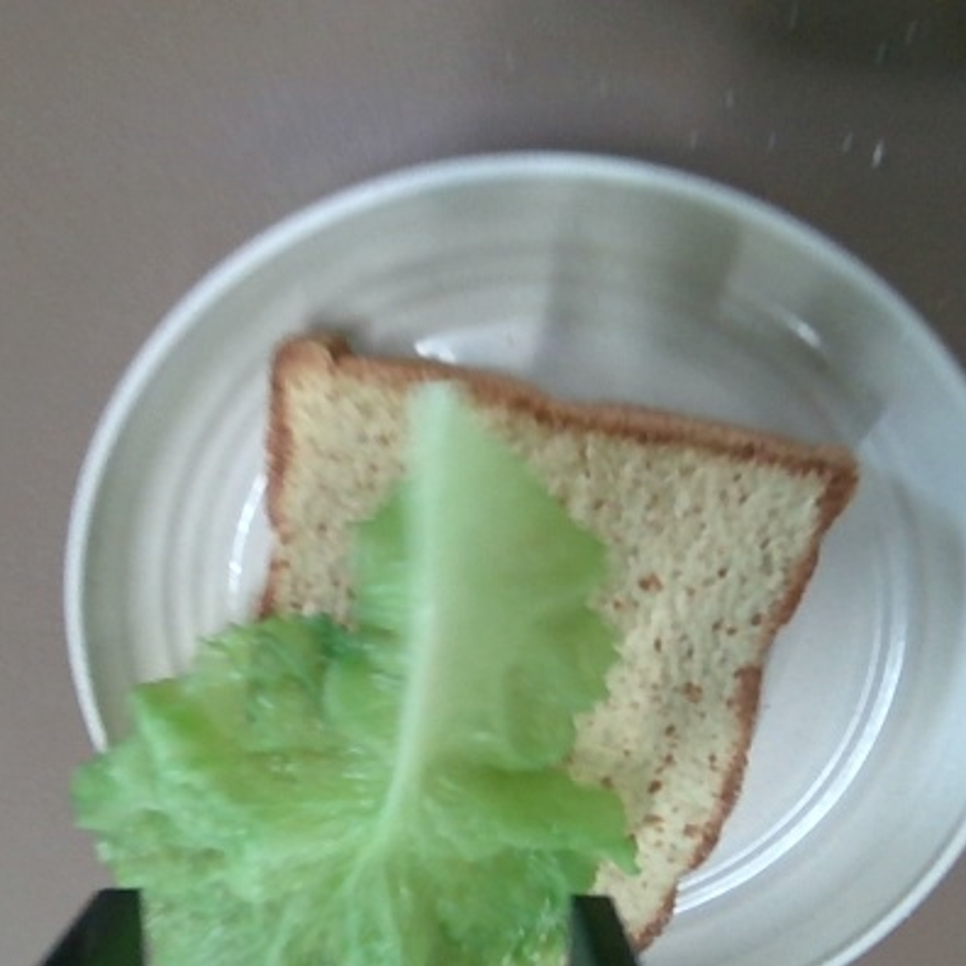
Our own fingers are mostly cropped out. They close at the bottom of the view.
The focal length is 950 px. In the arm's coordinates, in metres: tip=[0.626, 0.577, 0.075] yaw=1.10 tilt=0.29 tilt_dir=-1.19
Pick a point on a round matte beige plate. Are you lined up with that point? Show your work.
Round matte beige plate: at (601, 279)
Spot straight below the gripper: (396, 844)
Offset right in the image: about 0.035 m
Offset up in the image: about 0.108 m
Image right, in the arm's axes = (cos(yaw), sin(yaw)) = (cos(1.10), sin(1.10)) = (0.454, 0.891)
Image up, in the arm's axes = (-sin(yaw), cos(yaw)) = (-0.891, 0.454)
Move = offset right * image right + offset up * image up = 0.035 * (0.454, 0.891) + 0.108 * (-0.891, 0.454) = (-0.080, 0.080) m
Target = tip + move = (0.626, 0.577) + (-0.080, 0.080) = (0.546, 0.657) m
Distance to move = sqrt((-0.080)^2 + 0.080^2) = 0.113 m
Lined up (within 0.02 m)? 0.113 >= 0.02, so no
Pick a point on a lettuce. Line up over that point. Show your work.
Lettuce: at (340, 811)
Spot straight below the gripper: (396, 844)
Offset right in the image: about -0.012 m
Offset up in the image: about 0.005 m
Image right, in the arm's axes = (cos(yaw), sin(yaw)) = (cos(1.10), sin(1.10)) = (0.454, 0.891)
Image up, in the arm's axes = (-sin(yaw), cos(yaw)) = (-0.891, 0.454)
Move = offset right * image right + offset up * image up = -0.012 * (0.454, 0.891) + 0.005 * (-0.891, 0.454) = (-0.010, -0.008) m
Target = tip + move = (0.626, 0.577) + (-0.010, -0.008) = (0.616, 0.569) m
Distance to move = sqrt((-0.010)^2 + (-0.008)^2) = 0.013 m
Lined up to begin with (within 0.02 m)? 0.013 < 0.02, so yes
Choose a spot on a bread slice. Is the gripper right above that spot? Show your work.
Bread slice: at (708, 513)
Spot straight below the gripper: (396, 844)
Offset right in the image: about 0.058 m
Offset up in the image: about 0.063 m
Image right, in the arm's axes = (cos(yaw), sin(yaw)) = (cos(1.10), sin(1.10)) = (0.454, 0.891)
Image up, in the arm's axes = (-sin(yaw), cos(yaw)) = (-0.891, 0.454)
Move = offset right * image right + offset up * image up = 0.058 * (0.454, 0.891) + 0.063 * (-0.891, 0.454) = (-0.030, 0.080) m
Target = tip + move = (0.626, 0.577) + (-0.030, 0.080) = (0.596, 0.657) m
Distance to move = sqrt((-0.030)^2 + 0.080^2) = 0.085 m
Lined up (within 0.02 m)? 0.085 >= 0.02, so no
